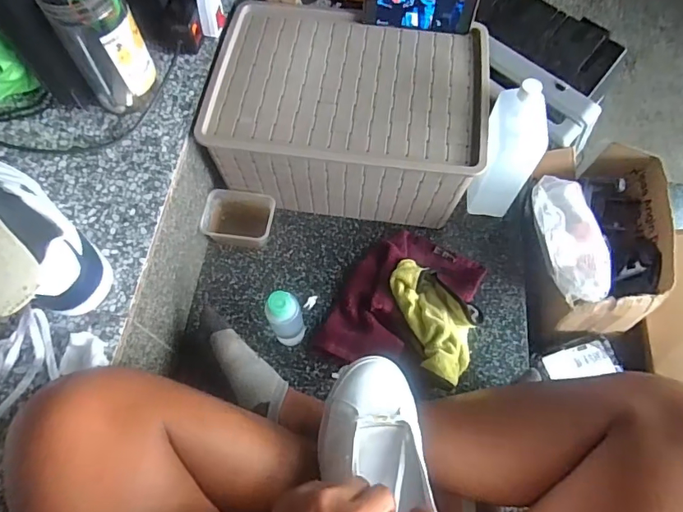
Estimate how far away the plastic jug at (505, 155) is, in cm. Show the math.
Endpoints: (533, 78), (492, 217)
Real size: about 21.3 cm
Size in the image = sqrt((533 - 492)^2 + (217 - 78)^2) = 145 px
Focal length: about 470 px
Depth = focal length * real size / size in the image = 470 * 21.3 / 145 = 69.0 cm
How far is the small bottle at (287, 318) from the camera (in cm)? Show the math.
Endpoints: (274, 291), (297, 344)
Real size: about 7.9 cm
Size in the image = sqrt((297 - 274)^2 + (344 - 291)^2) = 58 px
Depth = focal length * real size / size in the image = 470 * 7.9 / 58 = 64.0 cm
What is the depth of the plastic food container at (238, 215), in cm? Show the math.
Endpoints: (203, 211), (272, 225)
Real size: about 11.0 cm
Size in the image = sqrt((272 - 203)^2 + (225 - 211)^2) = 70 px
Depth = focal length * real size / size in the image = 470 * 11.0 / 70 = 73.9 cm
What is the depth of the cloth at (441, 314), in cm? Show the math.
Endpoints: (389, 284), (470, 357)
Real size: about 15.5 cm
Size in the image = sqrt((470 - 389)^2 + (357 - 284)^2) = 109 px
Depth = focal length * real size / size in the image = 470 * 15.5 / 109 = 66.8 cm
